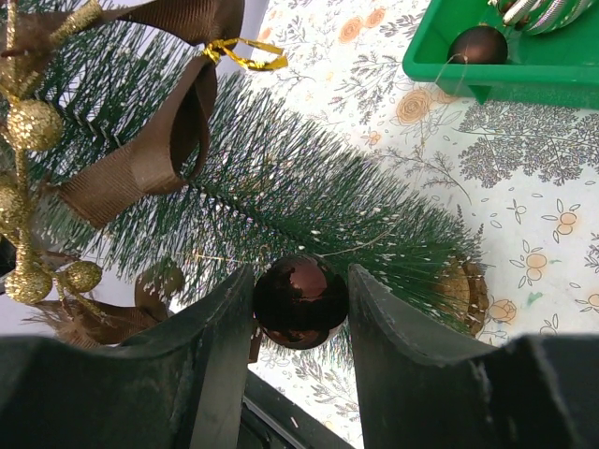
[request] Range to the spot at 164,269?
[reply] ~0.174 meters
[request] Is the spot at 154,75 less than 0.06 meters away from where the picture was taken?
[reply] No
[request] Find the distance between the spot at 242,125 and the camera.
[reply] ~0.159 meters
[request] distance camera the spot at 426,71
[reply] ~0.304 meters
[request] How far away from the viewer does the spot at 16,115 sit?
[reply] ~0.095 meters
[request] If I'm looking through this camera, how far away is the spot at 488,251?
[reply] ~0.292 meters
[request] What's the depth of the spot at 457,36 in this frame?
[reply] ~0.314 meters
